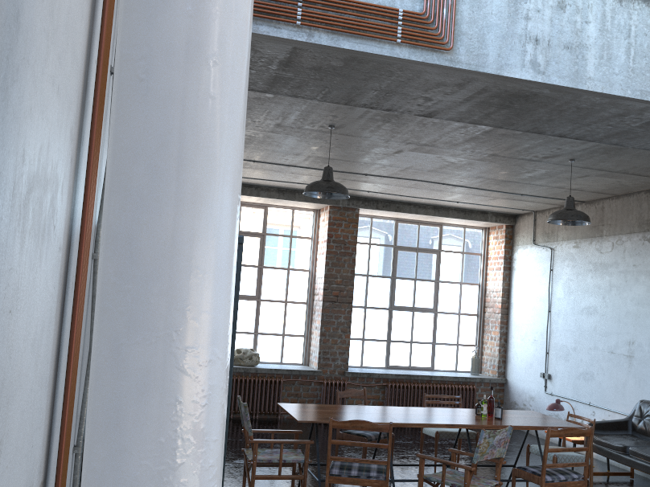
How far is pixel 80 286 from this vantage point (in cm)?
175

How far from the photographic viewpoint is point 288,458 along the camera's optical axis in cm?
703

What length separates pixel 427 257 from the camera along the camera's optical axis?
1377 cm

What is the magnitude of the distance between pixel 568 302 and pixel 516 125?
6896 millimetres

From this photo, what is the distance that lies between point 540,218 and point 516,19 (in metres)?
8.74

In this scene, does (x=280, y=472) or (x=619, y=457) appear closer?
(x=280, y=472)

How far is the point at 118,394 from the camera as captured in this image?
729 millimetres

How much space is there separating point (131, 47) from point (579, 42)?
4.08 m

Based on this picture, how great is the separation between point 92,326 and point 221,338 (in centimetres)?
199

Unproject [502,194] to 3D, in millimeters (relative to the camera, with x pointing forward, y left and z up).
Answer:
(11122, -2787, 776)

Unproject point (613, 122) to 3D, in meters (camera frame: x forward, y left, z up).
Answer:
(4.96, -2.03, 0.85)

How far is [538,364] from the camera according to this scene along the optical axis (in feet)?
39.7

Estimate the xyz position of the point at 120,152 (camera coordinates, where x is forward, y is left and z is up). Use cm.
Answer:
(76, 22, 10)

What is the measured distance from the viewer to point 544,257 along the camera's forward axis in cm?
1223

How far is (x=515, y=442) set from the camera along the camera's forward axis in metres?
11.2

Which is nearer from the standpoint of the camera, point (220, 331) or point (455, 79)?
point (220, 331)

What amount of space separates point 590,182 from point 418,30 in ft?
21.2

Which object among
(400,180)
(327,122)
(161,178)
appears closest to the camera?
(161,178)

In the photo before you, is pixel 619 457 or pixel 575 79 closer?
pixel 575 79

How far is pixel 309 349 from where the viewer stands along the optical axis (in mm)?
12970

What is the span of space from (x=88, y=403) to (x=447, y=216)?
40.9ft

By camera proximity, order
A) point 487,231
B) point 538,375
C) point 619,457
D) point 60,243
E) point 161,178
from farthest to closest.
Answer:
point 487,231 → point 538,375 → point 619,457 → point 60,243 → point 161,178

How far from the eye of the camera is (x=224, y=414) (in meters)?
0.80
